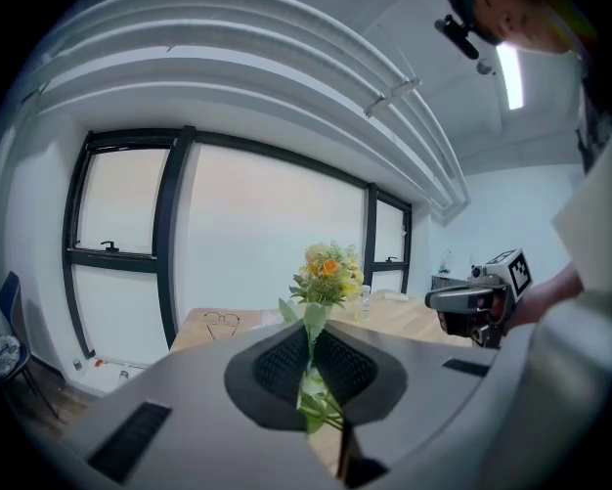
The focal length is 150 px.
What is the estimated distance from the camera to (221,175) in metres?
0.878

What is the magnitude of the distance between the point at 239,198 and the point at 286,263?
590 millimetres

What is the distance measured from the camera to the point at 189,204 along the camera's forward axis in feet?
2.612

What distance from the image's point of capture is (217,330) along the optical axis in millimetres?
442

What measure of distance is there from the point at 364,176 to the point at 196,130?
1461mm

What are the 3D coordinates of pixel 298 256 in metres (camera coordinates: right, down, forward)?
(-0.058, 0.093, 1.161)

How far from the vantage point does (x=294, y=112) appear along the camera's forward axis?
74.2 centimetres

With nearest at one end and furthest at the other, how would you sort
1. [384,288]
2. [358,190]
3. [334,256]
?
1. [334,256]
2. [358,190]
3. [384,288]

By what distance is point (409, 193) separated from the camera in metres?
1.521

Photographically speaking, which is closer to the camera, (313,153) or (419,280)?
(313,153)

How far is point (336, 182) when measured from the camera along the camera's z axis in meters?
1.322

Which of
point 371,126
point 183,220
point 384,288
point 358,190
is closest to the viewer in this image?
point 183,220

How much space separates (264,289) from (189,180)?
3.038 ft

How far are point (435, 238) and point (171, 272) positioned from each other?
120.85 inches

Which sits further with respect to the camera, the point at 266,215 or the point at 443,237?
the point at 443,237

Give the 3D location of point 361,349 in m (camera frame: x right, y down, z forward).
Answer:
(0.030, 0.056, 0.066)

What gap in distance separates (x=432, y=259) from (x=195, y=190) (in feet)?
9.477

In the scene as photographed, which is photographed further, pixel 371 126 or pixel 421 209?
pixel 421 209

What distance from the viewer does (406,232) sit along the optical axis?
1906 mm

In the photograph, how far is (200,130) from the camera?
2.384ft

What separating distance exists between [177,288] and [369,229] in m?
1.701

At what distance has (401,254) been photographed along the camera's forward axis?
6.208 ft

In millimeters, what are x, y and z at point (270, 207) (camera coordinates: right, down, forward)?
(-261, -273, 1045)
